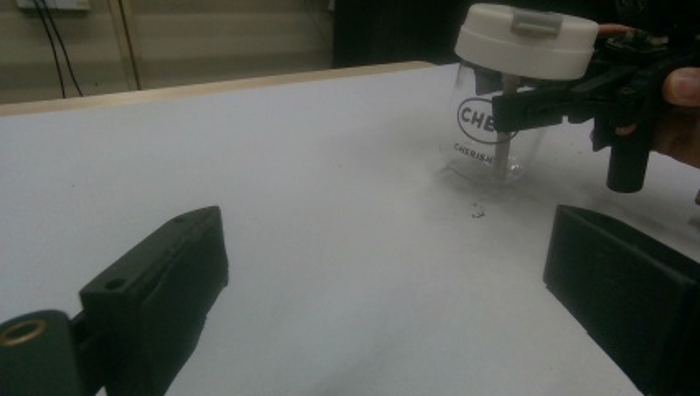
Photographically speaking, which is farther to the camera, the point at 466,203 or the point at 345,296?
the point at 466,203

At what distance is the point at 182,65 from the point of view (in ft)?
4.612

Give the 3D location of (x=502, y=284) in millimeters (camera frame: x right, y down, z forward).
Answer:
(88, 50, 206)

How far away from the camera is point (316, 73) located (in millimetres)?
583

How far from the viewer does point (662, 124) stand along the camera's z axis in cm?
24.5

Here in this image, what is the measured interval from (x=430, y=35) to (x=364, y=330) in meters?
1.091

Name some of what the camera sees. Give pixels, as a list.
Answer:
- clear jar [489,131]

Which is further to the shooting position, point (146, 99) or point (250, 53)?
point (250, 53)

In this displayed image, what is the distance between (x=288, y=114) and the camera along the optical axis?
37.7cm

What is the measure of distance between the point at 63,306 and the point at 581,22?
1.027ft

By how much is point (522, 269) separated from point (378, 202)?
0.104 metres

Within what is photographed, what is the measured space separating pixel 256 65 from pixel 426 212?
1.577 metres

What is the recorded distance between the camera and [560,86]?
0.213 metres

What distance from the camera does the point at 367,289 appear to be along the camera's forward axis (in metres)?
0.192

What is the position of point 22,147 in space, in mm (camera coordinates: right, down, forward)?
(-252, -39, 273)

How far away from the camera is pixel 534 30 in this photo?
20.4 centimetres

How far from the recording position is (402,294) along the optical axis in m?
0.192
